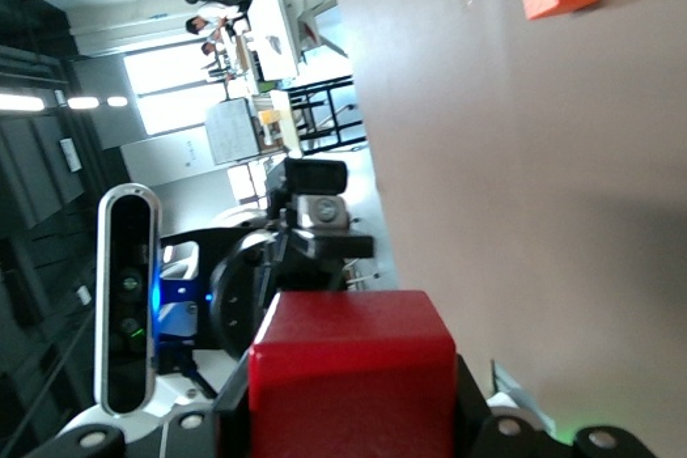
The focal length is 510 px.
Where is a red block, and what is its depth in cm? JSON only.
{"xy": [353, 369], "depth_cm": 12.2}
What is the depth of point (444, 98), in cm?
82.3
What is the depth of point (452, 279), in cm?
102.8
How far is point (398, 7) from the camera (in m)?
0.894
